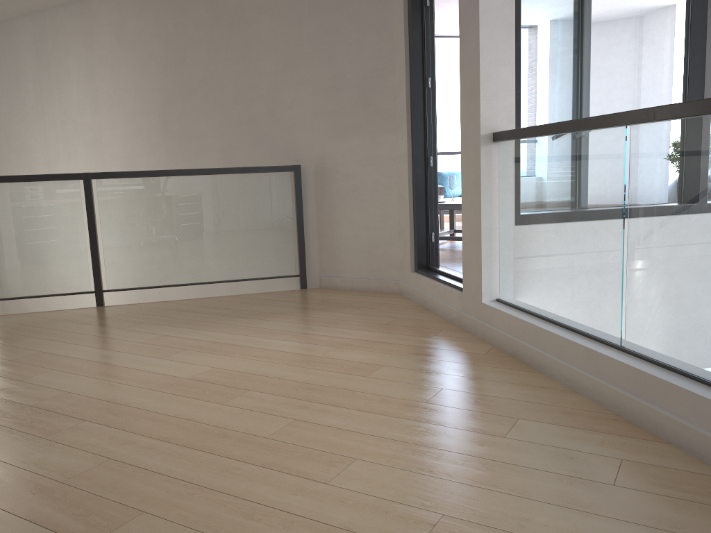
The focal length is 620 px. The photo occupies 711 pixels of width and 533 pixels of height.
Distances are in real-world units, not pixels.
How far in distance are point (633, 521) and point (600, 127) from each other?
1.44m

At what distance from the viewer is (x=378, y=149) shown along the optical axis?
4.61 m

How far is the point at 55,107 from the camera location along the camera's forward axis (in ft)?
21.2

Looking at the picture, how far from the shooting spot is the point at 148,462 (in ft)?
6.66

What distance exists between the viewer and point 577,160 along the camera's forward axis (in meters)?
2.56

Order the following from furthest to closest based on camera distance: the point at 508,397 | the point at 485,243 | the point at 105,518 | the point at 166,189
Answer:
the point at 166,189 → the point at 485,243 → the point at 508,397 → the point at 105,518

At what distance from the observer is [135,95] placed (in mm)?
5823

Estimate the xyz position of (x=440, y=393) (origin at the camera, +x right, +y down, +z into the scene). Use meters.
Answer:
(0.35, 0.53, 2.56)

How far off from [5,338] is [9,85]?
13.8 feet

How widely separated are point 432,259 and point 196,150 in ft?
8.17

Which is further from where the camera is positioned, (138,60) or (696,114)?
(138,60)

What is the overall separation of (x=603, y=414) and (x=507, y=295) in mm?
1059

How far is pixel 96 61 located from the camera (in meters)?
6.02

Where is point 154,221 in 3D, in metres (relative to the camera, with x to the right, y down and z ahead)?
(-1.53, -0.35, 4.69)

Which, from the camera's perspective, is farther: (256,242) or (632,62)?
(256,242)

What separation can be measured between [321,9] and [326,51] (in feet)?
1.04

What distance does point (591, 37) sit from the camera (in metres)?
3.47

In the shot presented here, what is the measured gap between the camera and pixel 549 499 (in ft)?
5.60

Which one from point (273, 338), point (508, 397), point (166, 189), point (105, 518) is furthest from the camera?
point (166, 189)

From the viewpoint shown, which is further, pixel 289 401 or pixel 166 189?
pixel 166 189

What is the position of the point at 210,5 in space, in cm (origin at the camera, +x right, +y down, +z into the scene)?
(-123, -221, 522)

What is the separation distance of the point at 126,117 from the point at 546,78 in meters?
4.13

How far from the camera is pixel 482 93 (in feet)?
10.4
